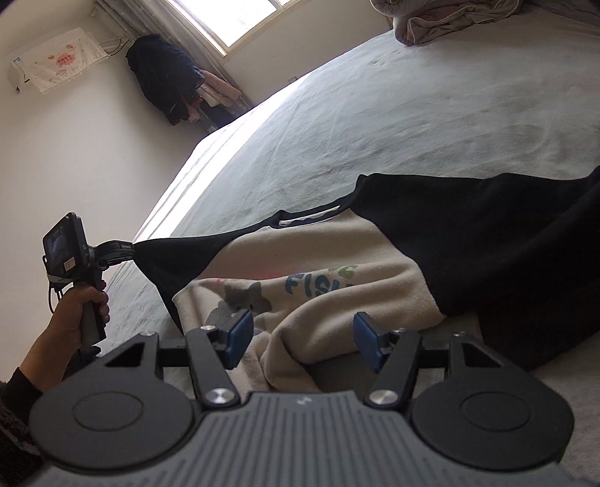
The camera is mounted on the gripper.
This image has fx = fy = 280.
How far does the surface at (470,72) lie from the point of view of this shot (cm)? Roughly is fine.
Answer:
37
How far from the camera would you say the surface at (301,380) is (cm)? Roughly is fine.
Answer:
21
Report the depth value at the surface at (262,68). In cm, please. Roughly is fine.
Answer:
213
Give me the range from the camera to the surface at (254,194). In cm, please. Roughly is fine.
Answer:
58
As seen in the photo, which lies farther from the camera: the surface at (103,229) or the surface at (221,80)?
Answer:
surface at (221,80)
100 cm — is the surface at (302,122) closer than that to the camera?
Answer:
Yes
